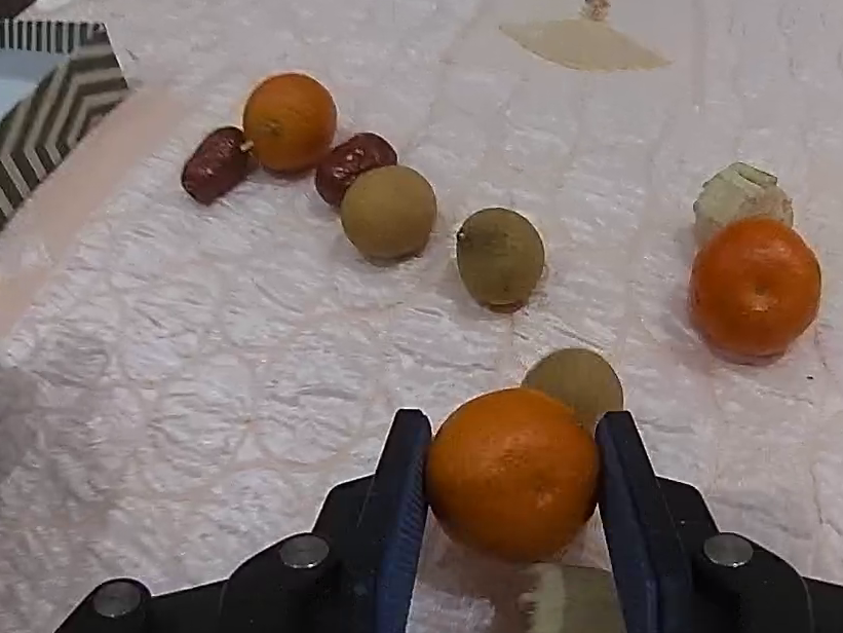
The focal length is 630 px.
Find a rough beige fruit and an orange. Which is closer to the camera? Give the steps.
Rough beige fruit: at (390, 211), depth ≈ 17.2 cm
Orange: at (509, 461), depth ≈ 10.5 cm
Compare the depths: 10.5 < 17.2
Closer: orange
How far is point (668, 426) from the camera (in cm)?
14.7
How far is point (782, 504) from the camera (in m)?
0.132
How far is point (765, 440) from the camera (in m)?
0.143
